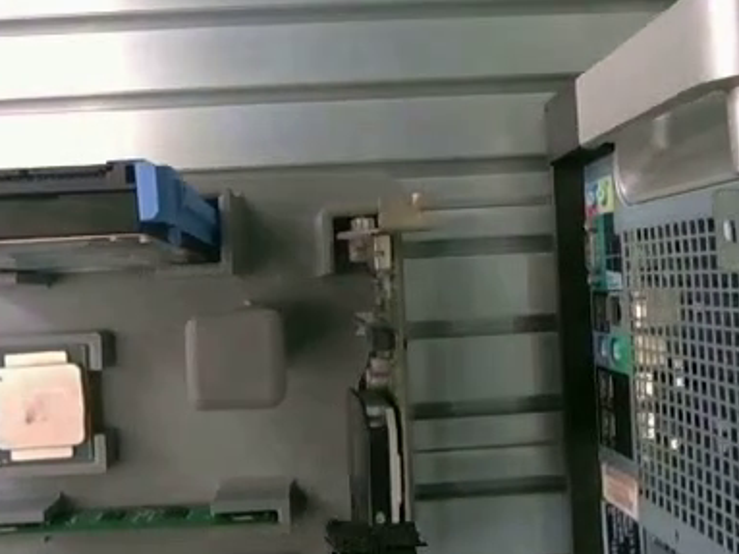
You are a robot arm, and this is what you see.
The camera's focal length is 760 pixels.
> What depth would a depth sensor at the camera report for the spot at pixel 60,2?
14.4 inches
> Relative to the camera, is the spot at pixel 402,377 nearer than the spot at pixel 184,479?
Yep
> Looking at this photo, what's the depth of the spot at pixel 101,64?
14.4 inches
